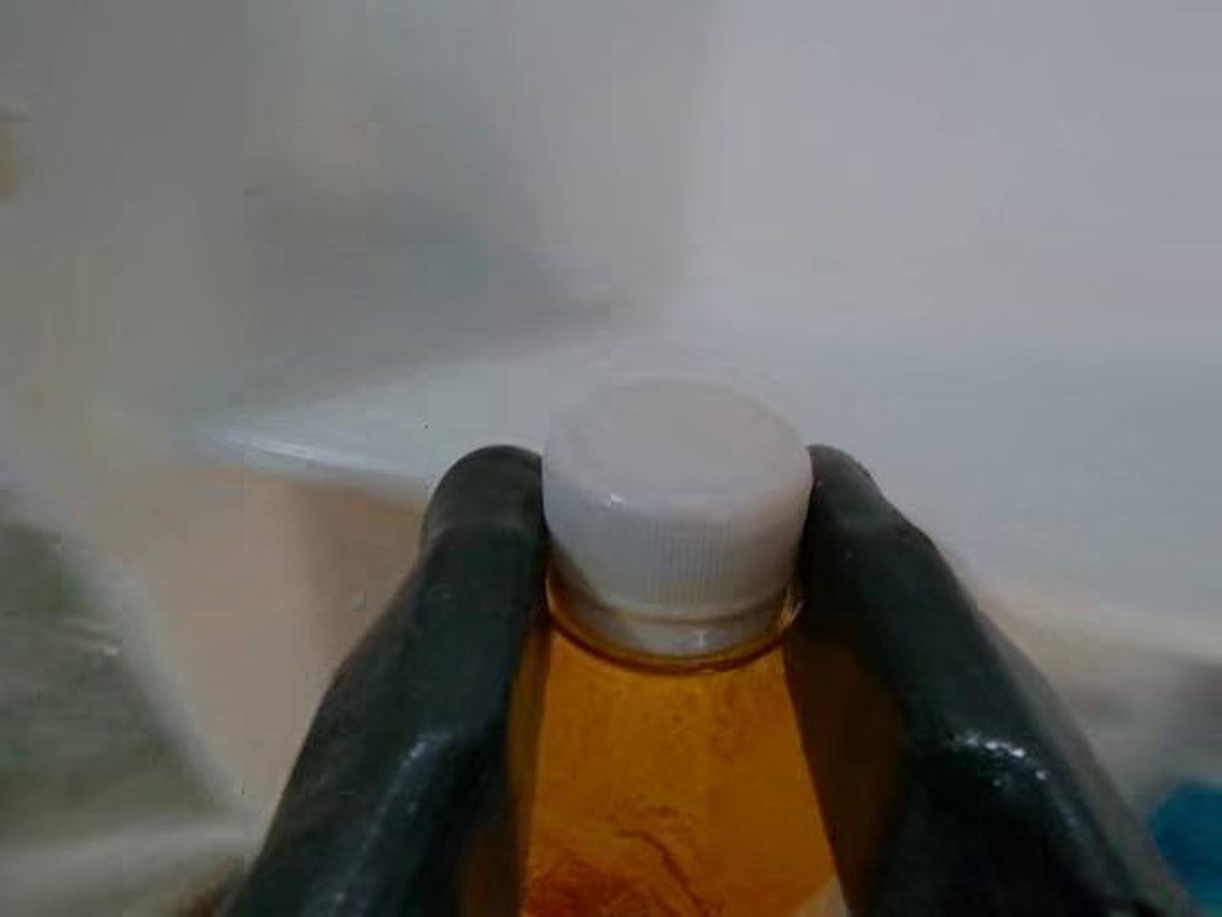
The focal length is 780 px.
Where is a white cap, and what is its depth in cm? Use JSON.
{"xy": [676, 482], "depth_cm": 7.3}
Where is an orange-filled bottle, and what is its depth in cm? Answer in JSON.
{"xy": [676, 810], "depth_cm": 8.7}
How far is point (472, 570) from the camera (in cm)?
6.7
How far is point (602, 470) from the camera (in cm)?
7.4
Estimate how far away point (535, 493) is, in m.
0.08
